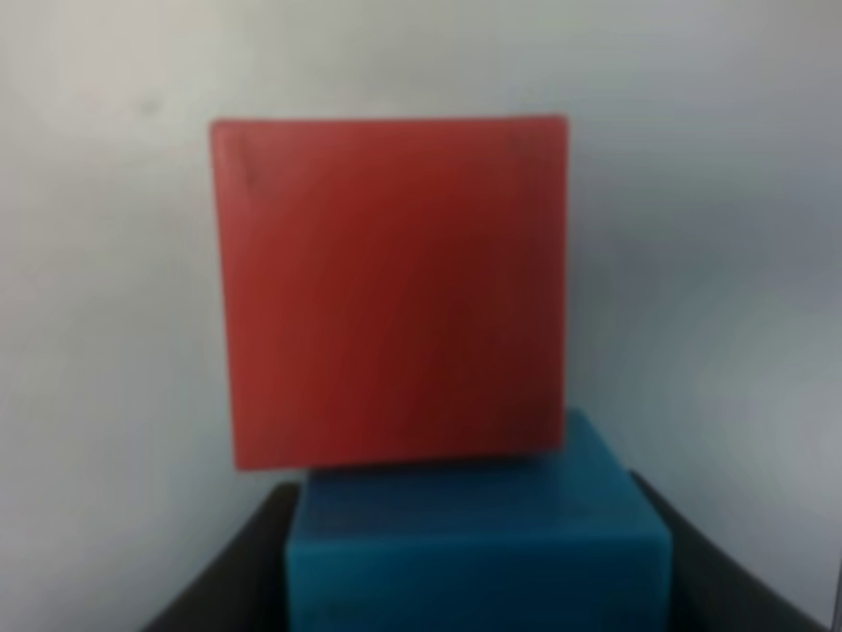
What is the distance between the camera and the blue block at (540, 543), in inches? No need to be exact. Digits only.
4
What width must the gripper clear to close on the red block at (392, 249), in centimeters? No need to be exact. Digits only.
4
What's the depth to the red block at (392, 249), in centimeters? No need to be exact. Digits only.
10
